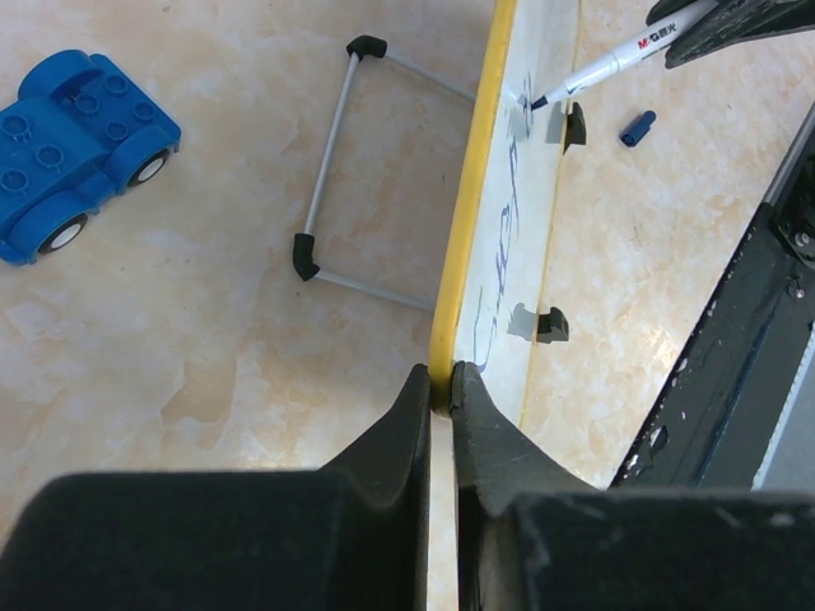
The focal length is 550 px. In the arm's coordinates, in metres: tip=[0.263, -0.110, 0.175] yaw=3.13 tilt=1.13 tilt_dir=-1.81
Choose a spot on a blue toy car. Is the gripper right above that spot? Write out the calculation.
Blue toy car: at (21, 168)
Where the gripper would land: (311, 397)
Gap right in the image ≈ -0.130 m
Gap up in the image ≈ 0.085 m
Image right, in the arm's axes = (cos(yaw), sin(yaw)) = (cos(3.13), sin(3.13)) = (-1.000, 0.012)
Image up, in the arm's axes = (-sin(yaw), cos(yaw)) = (-0.012, -1.000)
Move = gap right * image right + gap up * image up = -0.130 * (-1.000, 0.012) + 0.085 * (-0.012, -1.000) = (0.129, -0.087) m
New position = tip + move = (0.263, -0.110) + (0.129, -0.087) = (0.392, -0.197) m
Length of the move = sqrt(0.129^2 + (-0.087)^2) = 0.156 m
Lined up (within 0.02 m)? 0.156 >= 0.02, so no
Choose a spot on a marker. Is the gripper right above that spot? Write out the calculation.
Marker: at (666, 31)
Where the gripper would land: (311, 397)
Gap right in the image ≈ 0.088 m
Gap up in the image ≈ 0.132 m
Image right, in the arm's axes = (cos(yaw), sin(yaw)) = (cos(3.13), sin(3.13)) = (-1.000, 0.012)
Image up, in the arm's axes = (-sin(yaw), cos(yaw)) = (-0.012, -1.000)
Move = gap right * image right + gap up * image up = 0.088 * (-1.000, 0.012) + 0.132 * (-0.012, -1.000) = (-0.090, -0.131) m
New position = tip + move = (0.263, -0.110) + (-0.090, -0.131) = (0.173, -0.241) m
Length of the move = sqrt((-0.090)^2 + (-0.131)^2) = 0.159 m
Lined up (within 0.02 m)? 0.159 >= 0.02, so no
